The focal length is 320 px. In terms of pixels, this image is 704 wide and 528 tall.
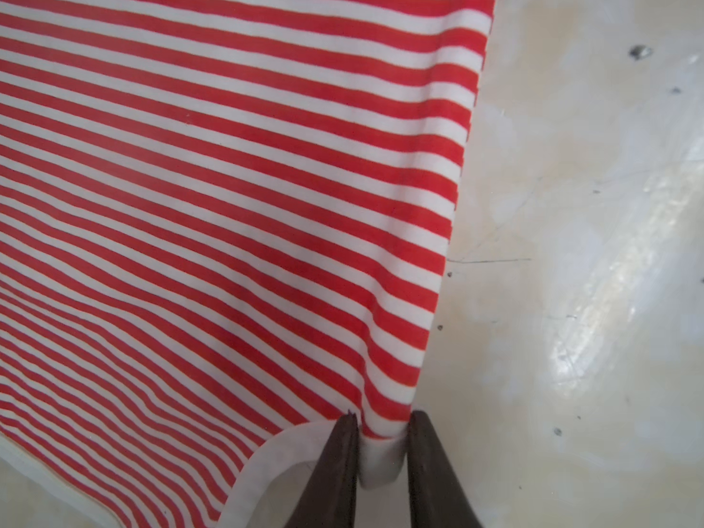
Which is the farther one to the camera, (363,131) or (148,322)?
(148,322)

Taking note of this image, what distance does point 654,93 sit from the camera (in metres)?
0.08

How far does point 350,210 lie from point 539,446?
9.6cm

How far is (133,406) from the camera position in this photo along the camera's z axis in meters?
0.17

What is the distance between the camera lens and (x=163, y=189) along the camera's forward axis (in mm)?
137

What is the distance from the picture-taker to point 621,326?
3.46 inches

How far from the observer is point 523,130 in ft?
0.29

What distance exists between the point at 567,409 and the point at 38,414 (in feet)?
0.89

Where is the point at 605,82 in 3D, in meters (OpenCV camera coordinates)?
(0.069, -0.046, 0.081)

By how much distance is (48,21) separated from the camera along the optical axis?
143 millimetres

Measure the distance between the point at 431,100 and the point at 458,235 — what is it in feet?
0.13

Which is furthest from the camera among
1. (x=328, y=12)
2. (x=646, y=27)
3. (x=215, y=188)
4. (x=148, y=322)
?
(x=148, y=322)

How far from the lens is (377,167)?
10.4 cm

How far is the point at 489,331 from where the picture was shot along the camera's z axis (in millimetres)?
102

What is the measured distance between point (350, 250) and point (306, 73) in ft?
0.19

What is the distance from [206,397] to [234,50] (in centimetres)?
13.1

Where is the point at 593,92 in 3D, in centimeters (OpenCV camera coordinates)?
(6.6, -4.4, 8.2)

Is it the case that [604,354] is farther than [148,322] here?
No

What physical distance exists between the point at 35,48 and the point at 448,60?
17.8 centimetres

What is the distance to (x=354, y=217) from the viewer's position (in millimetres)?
109

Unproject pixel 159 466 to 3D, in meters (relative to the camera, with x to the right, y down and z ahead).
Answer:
(-0.094, 0.093, 0.168)

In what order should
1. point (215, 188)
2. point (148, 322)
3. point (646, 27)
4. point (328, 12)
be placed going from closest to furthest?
1. point (646, 27)
2. point (328, 12)
3. point (215, 188)
4. point (148, 322)
